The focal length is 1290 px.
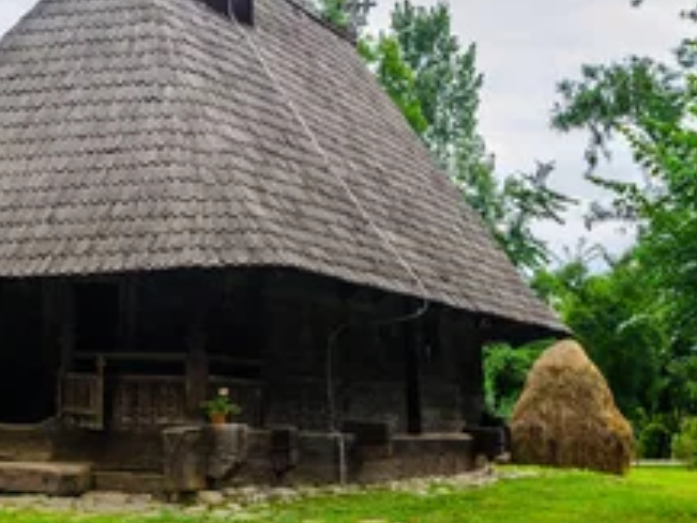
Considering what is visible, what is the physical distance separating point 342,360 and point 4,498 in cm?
533

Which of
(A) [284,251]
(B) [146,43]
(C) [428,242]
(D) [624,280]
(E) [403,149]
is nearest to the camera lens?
(A) [284,251]

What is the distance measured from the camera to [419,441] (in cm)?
1754

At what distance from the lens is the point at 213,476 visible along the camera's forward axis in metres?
12.4

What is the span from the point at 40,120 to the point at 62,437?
3769 millimetres

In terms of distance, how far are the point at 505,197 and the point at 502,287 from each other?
18327mm

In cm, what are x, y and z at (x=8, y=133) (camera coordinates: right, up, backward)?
(-390, 148, -1457)

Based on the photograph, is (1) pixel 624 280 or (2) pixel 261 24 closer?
(2) pixel 261 24

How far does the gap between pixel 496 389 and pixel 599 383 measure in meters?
12.3

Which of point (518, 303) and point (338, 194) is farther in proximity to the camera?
point (518, 303)

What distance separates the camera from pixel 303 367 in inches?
608

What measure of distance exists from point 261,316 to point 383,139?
284 inches

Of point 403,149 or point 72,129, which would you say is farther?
point 403,149

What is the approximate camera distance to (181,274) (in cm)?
1316

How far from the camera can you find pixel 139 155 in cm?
1350

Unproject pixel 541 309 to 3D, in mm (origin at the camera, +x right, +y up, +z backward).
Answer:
(3198, -782, -21622)

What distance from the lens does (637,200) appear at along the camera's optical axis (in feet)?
41.9

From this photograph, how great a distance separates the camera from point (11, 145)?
14.4m

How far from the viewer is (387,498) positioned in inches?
549

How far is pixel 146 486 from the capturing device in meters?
12.8

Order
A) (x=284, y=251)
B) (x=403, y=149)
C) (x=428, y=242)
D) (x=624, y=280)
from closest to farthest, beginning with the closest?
(x=284, y=251) < (x=428, y=242) < (x=403, y=149) < (x=624, y=280)

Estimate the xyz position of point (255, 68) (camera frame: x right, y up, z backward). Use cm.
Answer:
(-123, 253, -1670)

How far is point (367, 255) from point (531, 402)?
10.5 metres
